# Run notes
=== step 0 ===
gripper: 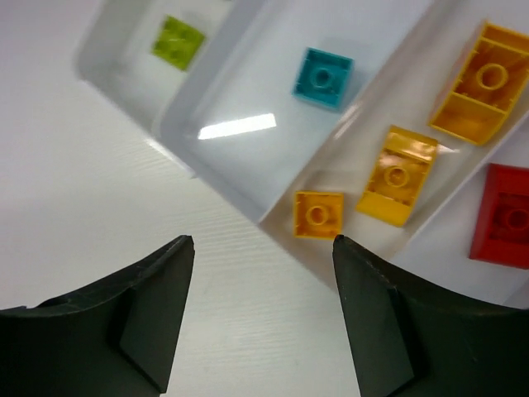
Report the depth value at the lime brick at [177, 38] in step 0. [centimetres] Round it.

Roughly 24 centimeters.

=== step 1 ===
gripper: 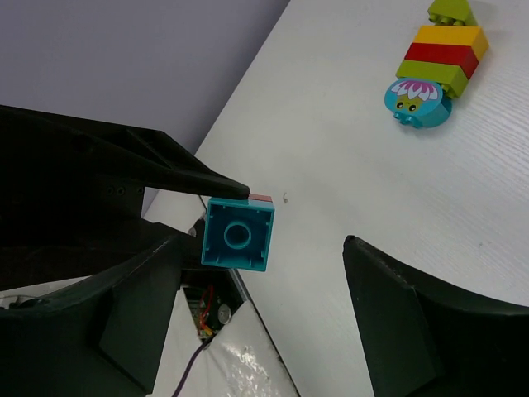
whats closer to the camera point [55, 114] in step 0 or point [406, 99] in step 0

Point [406, 99] in step 0.

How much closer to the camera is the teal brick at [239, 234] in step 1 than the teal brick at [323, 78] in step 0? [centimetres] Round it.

6 centimeters.

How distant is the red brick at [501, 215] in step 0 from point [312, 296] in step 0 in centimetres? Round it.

Roughly 14 centimeters.

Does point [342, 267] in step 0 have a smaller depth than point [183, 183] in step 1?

Yes.

